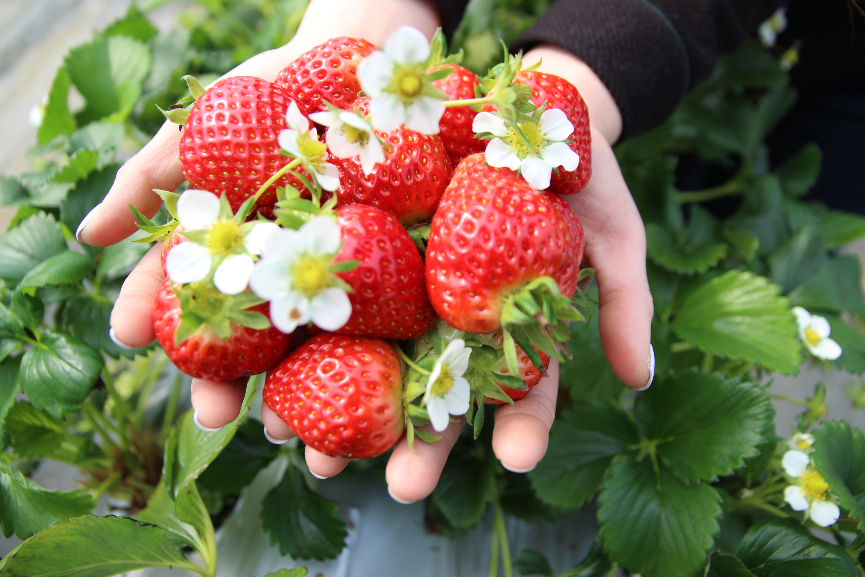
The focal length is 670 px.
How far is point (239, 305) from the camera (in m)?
0.178
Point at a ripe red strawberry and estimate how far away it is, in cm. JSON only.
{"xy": [492, 245], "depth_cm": 17.5}
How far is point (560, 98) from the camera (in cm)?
21.3
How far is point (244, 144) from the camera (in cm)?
19.8
